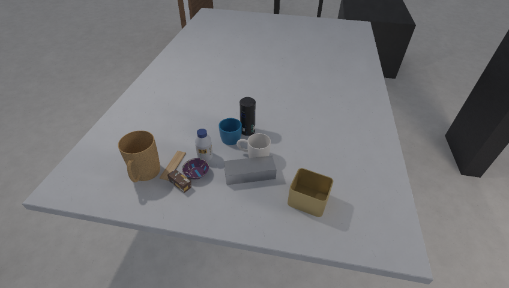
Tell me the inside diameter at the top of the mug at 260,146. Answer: 7 cm.
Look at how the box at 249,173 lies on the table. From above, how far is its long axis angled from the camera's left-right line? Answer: 10 deg.
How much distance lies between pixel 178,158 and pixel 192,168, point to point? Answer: 7 cm.
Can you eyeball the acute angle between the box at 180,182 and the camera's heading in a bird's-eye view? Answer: 51 deg.
